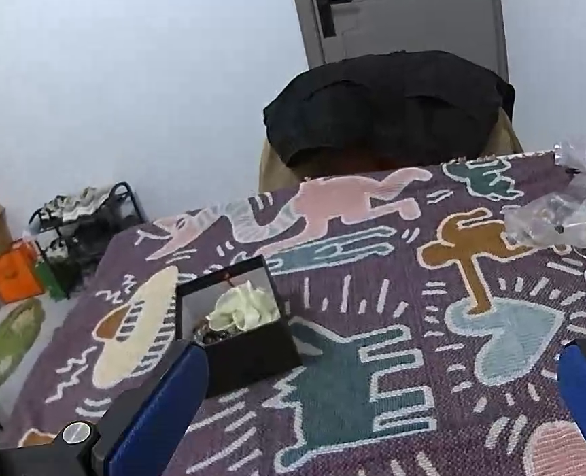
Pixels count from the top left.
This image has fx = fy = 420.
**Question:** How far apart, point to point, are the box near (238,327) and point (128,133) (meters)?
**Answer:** 1.809

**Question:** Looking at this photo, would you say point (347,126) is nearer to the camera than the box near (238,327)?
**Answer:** No

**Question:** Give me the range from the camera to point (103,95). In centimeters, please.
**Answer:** 180.8

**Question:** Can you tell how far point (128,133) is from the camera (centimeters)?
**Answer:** 190.2

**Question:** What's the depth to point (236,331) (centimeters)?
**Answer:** 36.8

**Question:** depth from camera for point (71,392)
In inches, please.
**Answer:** 16.7

